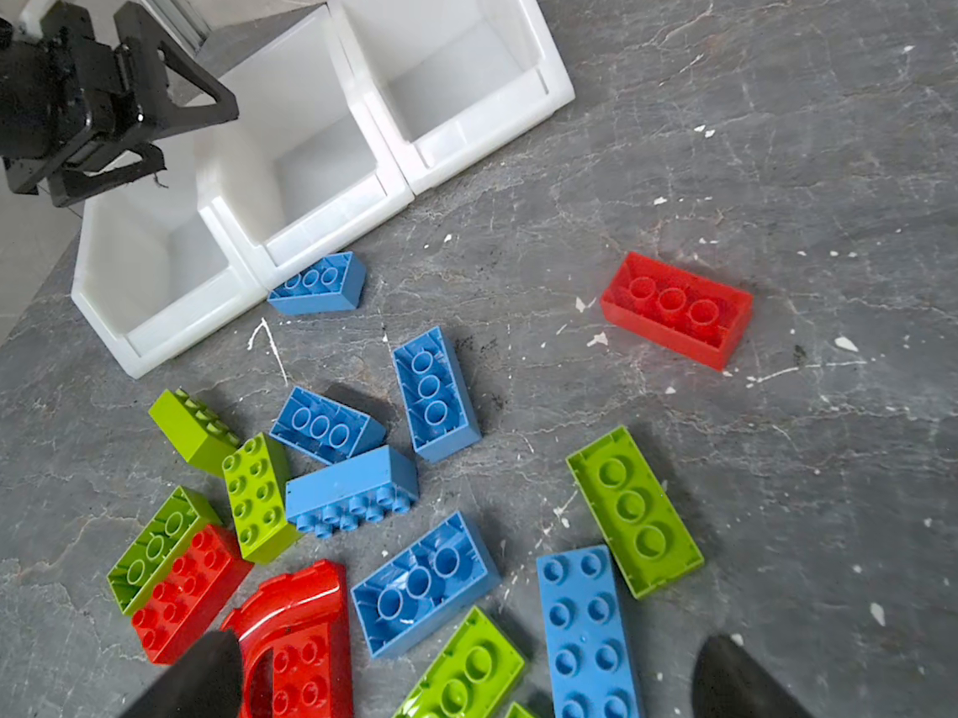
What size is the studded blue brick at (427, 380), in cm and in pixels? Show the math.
True span ~ 6.9 cm
Edges: (413, 339), (452, 454)
Span in pixels = sqrt((452 - 413)**2 + (454 - 339)**2) = 121 px
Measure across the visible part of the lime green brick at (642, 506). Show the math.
True span ~ 3.2 cm
Edges: (600, 530), (666, 493)
Span in pixels = sqrt((666 - 600)**2 + (530 - 493)**2) = 76 px
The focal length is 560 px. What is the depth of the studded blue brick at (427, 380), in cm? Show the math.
Depth = focal length * true span / span in pixels = 560 * 6.9 / 121 = 31.9 cm
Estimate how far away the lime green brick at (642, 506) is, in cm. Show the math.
Depth = focal length * true span / span in pixels = 560 * 3.2 / 76 = 23.6 cm
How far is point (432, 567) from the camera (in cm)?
26.7
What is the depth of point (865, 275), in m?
0.264
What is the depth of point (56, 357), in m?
0.518
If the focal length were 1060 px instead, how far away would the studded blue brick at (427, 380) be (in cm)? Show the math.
Depth = focal length * true span / span in pixels = 1060 * 6.9 / 121 = 60.4 cm
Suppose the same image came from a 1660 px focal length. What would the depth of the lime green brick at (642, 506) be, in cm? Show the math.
Depth = focal length * true span / span in pixels = 1660 * 3.2 / 76 = 69.9 cm
